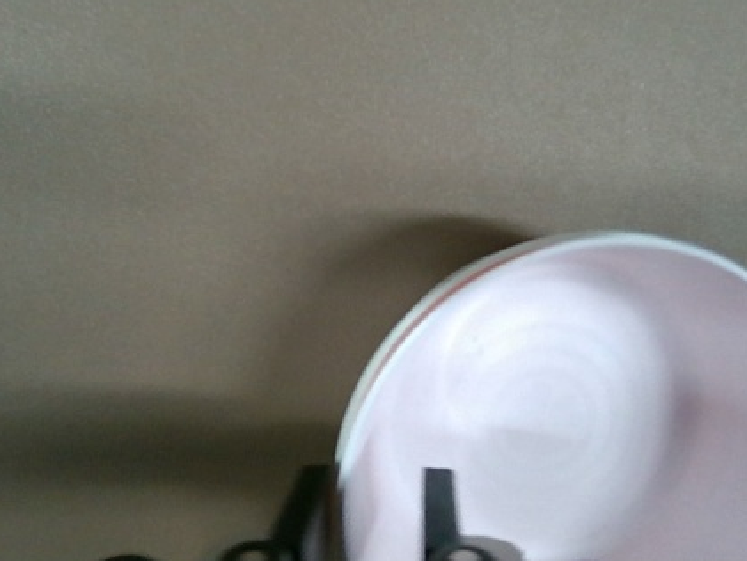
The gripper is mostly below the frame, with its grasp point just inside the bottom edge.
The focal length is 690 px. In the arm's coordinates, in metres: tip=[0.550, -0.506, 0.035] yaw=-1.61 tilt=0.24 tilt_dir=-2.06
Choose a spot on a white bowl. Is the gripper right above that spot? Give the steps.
White bowl: pixel (623, 400)
Spot straight below the gripper: (375, 535)
Gap right in the image ≈ 0.073 m
Gap up in the image ≈ 0.021 m
Image right, in the arm's axes = (cos(yaw), sin(yaw)) = (cos(-1.61), sin(-1.61)) = (-0.039, -0.999)
Image up, in the arm's axes = (-sin(yaw), cos(yaw)) = (0.999, -0.039)
Move = gap right × image right + gap up × image up = 0.073 × (-0.039, -0.999) + 0.021 × (0.999, -0.039) = (0.018, -0.074) m
Goal = tip + move = (0.550, -0.506) + (0.018, -0.074) = (0.568, -0.580) m
Distance to move = √(0.018² + (-0.074)²) = 0.076 m
Lined up (within 0.02 m)? 0.076 ≥ 0.02, so no
